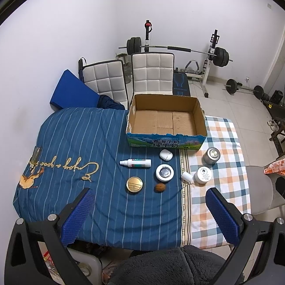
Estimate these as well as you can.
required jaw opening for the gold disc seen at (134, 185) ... 6.7 cm
